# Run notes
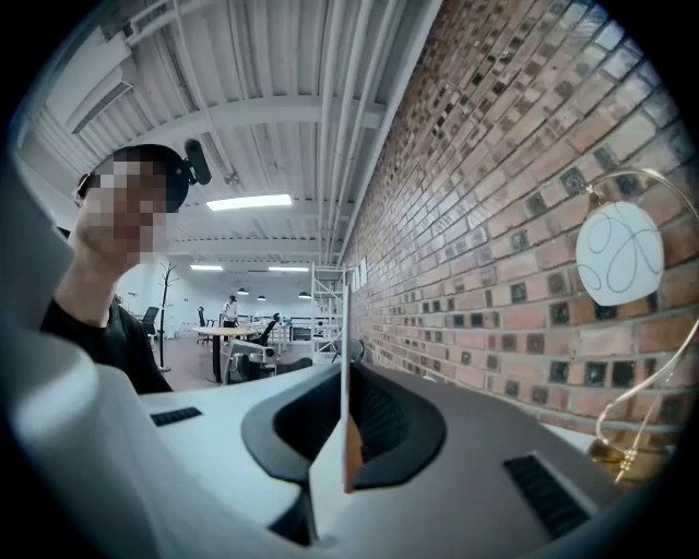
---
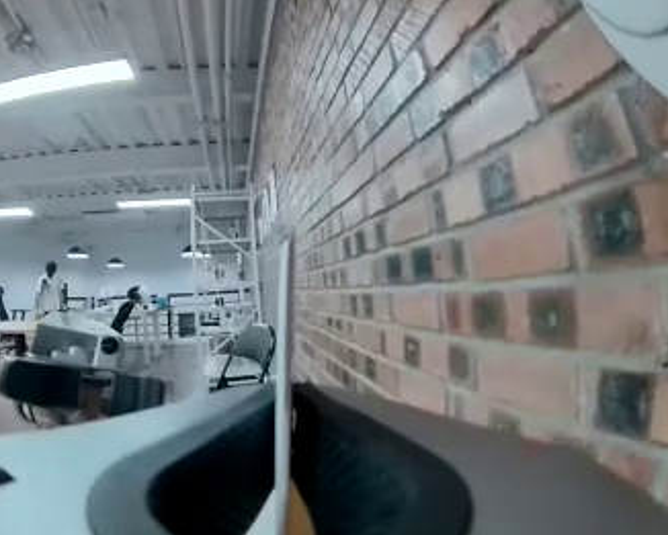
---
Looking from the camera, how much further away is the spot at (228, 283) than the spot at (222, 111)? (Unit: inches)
22.4
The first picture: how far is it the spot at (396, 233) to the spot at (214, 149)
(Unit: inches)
100.7
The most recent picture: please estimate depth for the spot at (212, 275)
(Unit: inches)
125.1
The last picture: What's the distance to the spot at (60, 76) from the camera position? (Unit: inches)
51.8
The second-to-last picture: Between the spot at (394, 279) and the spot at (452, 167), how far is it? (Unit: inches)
27.5
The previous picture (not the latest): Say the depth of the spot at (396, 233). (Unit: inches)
39.6
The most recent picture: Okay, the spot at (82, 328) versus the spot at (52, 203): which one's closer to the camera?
spot at (82, 328)
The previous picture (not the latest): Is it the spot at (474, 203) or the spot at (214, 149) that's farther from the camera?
spot at (214, 149)
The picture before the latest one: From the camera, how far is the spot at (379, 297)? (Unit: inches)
51.6
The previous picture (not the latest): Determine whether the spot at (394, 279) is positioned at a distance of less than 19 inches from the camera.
No.
